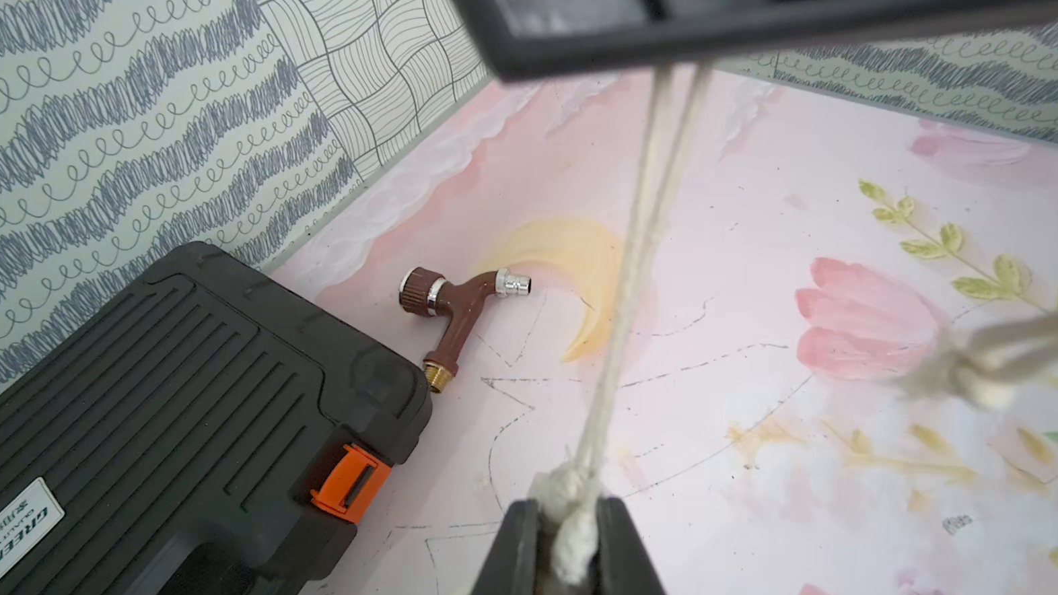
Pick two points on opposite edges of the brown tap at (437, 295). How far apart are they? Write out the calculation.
Real size ≈ 7.0 cm
Edge pixels: (410, 271), (472, 326)
Size in pixels = √((472 - 410)² + (326 - 271)²) = 83 px
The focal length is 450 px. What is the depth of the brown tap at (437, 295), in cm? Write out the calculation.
Distance = focal length · real size / size in pixels = 450 · 7.0 / 83 = 38.0 cm
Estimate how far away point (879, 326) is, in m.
0.34
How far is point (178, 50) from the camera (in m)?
0.37
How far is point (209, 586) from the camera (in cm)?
26.3
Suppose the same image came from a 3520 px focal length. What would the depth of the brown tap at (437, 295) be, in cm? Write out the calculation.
Distance = focal length · real size / size in pixels = 3520 · 7.0 / 83 = 296.9 cm
